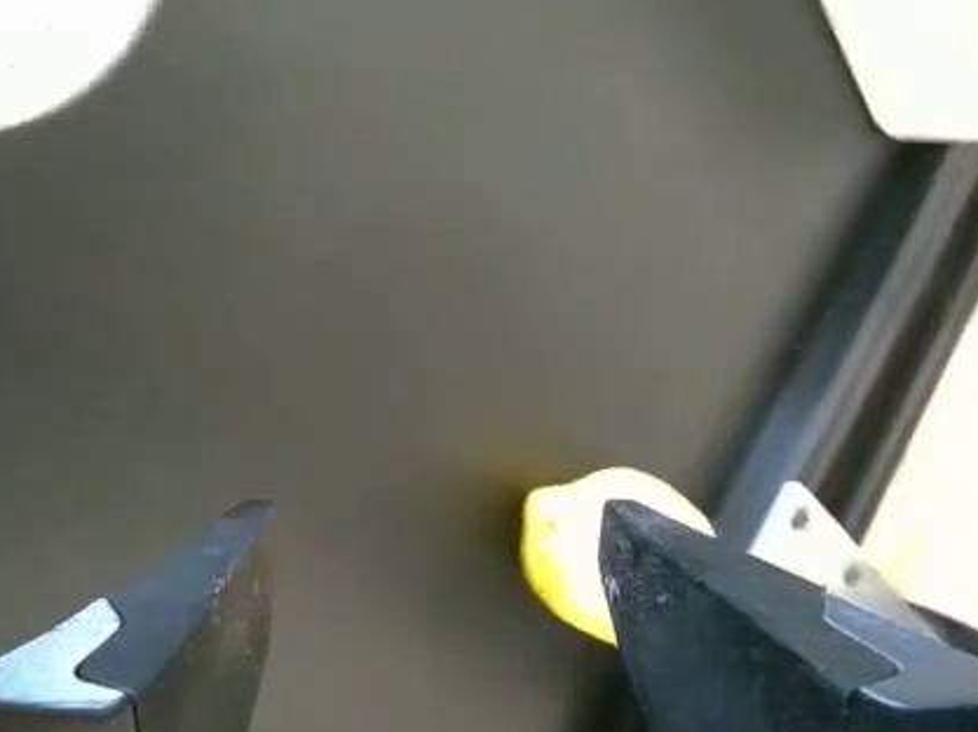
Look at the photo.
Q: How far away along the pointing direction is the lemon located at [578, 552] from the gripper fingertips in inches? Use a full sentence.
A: The remaining forward travel before the fingers are even with the lemon located at [578, 552] is 4 inches.
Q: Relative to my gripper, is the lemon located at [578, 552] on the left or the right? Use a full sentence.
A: To line up with the lemon located at [578, 552], the gripper must shift right.
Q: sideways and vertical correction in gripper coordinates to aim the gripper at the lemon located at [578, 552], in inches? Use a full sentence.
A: Aligning the claw with the lemon located at [578, 552] in the gripper's own frame takes 2 inches right and 2 inches down.
